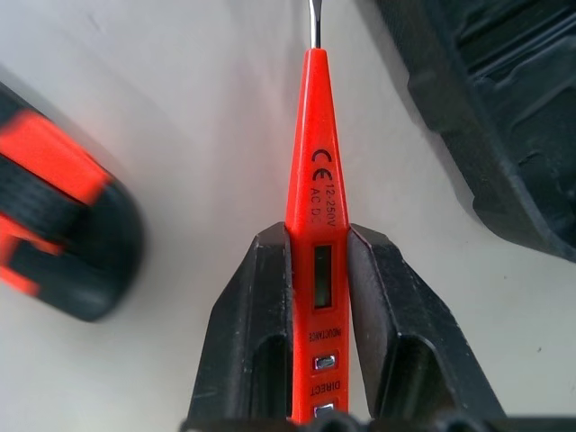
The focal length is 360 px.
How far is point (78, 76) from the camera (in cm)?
9.1
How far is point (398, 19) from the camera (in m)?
0.095
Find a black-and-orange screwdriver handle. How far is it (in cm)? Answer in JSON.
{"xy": [70, 225], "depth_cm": 8.9}
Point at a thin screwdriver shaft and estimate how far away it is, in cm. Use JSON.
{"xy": [317, 24], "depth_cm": 9.4}
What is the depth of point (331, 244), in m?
0.092
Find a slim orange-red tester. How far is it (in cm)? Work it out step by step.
Location: (317, 215)
Endpoints: (286, 212), (345, 210)
Size in the image = sqrt((345 - 286)^2 + (212 - 210)^2) = 59 px
Actual size: about 1.6 cm
Depth = focal length * actual size / size in the image = 360 * 1.6 / 59 = 9.8 cm
